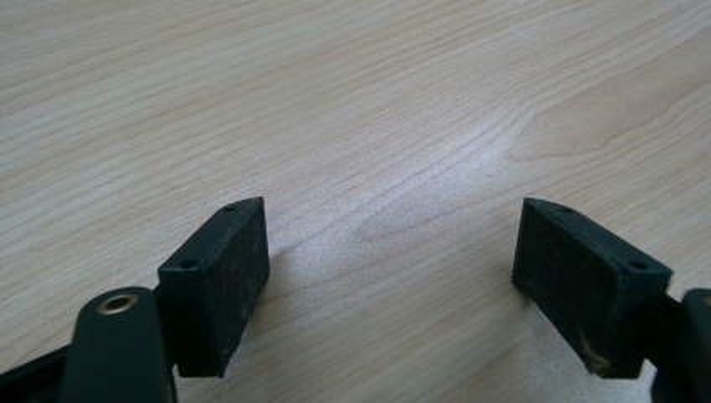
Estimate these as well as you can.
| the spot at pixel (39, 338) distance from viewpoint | 9.9 cm |
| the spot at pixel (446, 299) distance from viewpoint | 10.4 cm |
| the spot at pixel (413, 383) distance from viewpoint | 9.3 cm |
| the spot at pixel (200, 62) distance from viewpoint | 14.9 cm |
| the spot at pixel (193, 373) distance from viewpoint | 6.8 cm |
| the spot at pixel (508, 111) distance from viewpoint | 13.6 cm |
